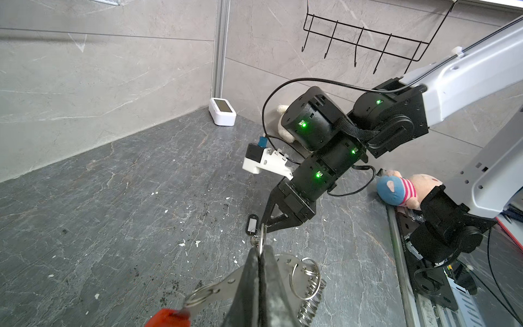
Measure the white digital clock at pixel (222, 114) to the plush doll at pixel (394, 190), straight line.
559 mm.

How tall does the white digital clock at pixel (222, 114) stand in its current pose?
48 mm.

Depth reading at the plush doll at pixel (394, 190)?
488 mm.

